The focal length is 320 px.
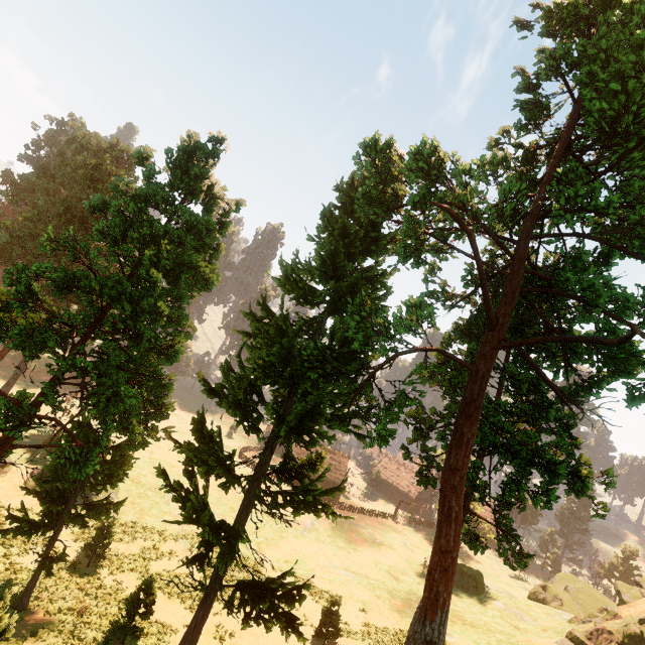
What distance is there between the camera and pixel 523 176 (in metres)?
17.8

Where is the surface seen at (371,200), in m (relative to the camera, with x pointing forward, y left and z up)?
(15.21, -2.31, 5.78)

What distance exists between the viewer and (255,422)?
17.9 m

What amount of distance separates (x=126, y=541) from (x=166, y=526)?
4680 millimetres

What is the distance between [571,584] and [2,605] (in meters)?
63.7

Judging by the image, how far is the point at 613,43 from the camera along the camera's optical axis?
11578mm

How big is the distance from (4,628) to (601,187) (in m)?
21.1

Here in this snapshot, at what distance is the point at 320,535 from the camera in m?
43.0

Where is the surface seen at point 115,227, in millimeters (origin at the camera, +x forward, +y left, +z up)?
(12133, 7792, 3583)

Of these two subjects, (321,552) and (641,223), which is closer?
(641,223)

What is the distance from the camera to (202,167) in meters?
13.2

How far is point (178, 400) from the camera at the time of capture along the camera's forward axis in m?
78.6

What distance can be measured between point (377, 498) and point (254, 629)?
56.1 m

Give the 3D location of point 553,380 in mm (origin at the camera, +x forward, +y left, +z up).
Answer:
(17156, -12304, -3083)

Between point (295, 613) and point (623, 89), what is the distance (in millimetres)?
36951

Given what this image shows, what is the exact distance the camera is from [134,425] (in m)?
12.5

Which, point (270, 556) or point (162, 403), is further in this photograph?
point (270, 556)

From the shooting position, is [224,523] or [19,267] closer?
[19,267]

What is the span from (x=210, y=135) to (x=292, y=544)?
136 ft

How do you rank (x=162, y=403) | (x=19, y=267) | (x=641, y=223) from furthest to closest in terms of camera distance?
(x=162, y=403) > (x=641, y=223) > (x=19, y=267)

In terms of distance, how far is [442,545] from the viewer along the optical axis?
10633 mm

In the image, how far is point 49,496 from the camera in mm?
18516

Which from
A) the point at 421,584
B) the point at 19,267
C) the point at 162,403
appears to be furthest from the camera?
the point at 421,584
